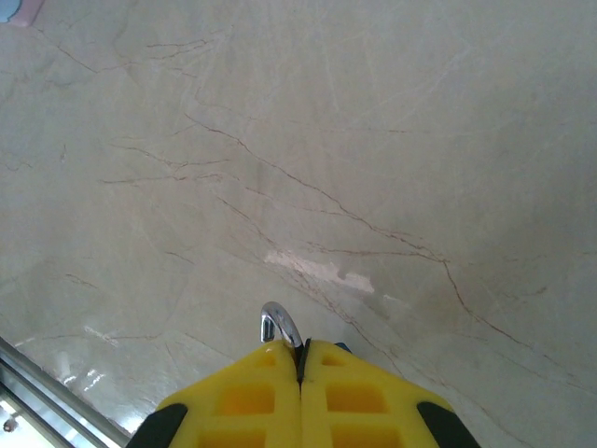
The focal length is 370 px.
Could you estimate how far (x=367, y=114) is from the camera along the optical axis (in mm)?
103

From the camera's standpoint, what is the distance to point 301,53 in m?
0.11

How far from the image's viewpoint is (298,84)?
0.368 feet

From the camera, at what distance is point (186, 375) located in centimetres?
17.6

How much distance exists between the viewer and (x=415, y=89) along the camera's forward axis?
0.10m

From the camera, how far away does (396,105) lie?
0.10 meters

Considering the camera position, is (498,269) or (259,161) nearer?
(498,269)

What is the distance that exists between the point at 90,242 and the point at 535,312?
19.9 cm

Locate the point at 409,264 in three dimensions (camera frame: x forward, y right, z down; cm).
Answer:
(10.6, 3.4, 1.1)

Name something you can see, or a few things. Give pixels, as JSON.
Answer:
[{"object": "padlock", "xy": [281, 327]}]

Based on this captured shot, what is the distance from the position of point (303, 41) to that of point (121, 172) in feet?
0.35

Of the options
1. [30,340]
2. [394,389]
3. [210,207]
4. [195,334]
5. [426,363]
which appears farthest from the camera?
[30,340]

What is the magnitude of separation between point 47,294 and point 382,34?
0.25 m

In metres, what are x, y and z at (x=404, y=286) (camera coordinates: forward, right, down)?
(0.109, 0.033, 0.018)

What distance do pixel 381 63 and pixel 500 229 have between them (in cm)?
5.3

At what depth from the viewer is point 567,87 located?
7.9 centimetres

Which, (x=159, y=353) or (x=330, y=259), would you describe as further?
(x=159, y=353)

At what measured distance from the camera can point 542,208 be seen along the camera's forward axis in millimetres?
86
